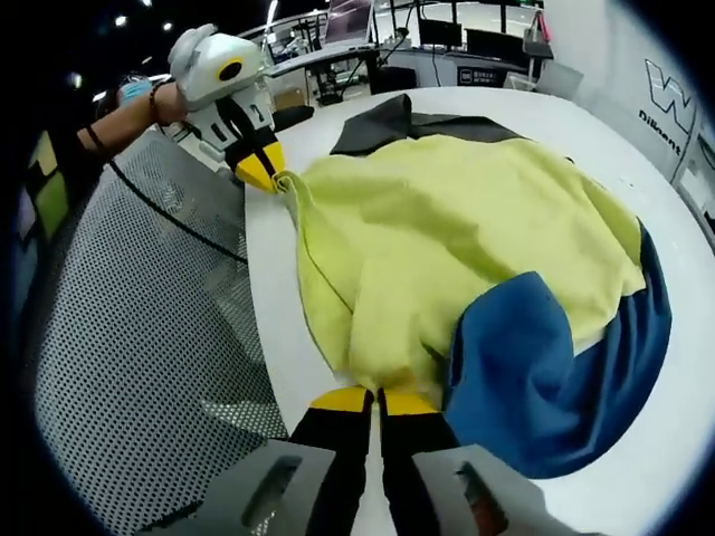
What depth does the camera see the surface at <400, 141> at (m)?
0.245 meters
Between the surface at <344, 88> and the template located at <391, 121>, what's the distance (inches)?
158.0 inches
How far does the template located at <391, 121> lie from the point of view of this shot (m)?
0.274 meters
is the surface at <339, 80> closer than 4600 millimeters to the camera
yes
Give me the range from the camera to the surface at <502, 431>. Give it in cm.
9.5 centimeters
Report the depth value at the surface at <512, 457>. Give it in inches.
3.3 inches
